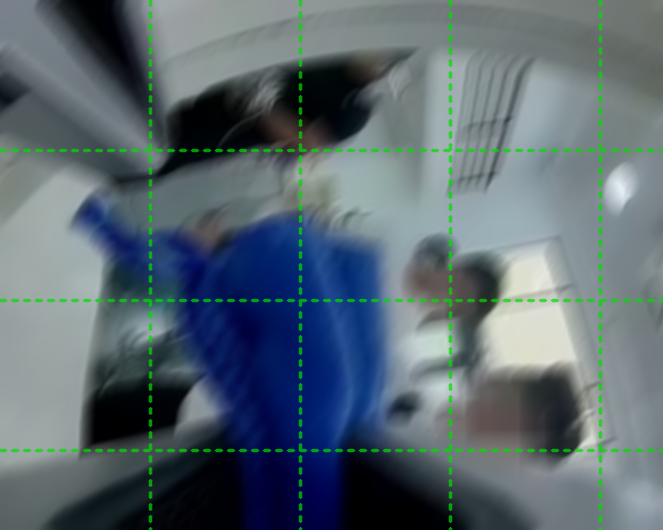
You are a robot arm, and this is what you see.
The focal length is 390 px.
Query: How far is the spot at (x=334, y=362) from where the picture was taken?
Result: 3.4 in
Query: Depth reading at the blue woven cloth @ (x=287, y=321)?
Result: 3.5 in
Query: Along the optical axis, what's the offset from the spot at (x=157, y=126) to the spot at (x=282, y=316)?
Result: -1.1 in
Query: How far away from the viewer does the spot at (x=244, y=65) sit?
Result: 8.7 in
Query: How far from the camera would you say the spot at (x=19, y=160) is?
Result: 8.5 in
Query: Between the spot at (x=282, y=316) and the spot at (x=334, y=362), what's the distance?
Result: 0.6 in
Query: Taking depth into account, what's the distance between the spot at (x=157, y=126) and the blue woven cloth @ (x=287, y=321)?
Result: 3.2 in
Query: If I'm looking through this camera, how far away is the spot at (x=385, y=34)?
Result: 7.9 in
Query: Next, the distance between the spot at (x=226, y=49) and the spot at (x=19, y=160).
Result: 6.6 in
